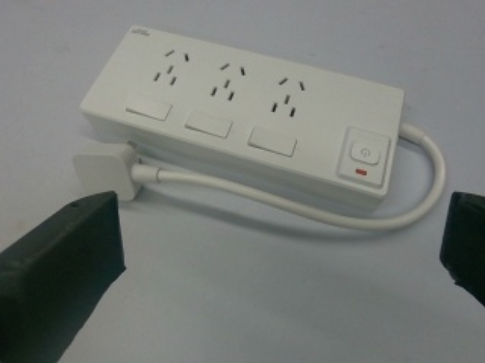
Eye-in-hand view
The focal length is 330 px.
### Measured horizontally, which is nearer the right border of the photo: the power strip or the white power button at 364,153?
the white power button

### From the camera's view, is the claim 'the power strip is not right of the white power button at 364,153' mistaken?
no

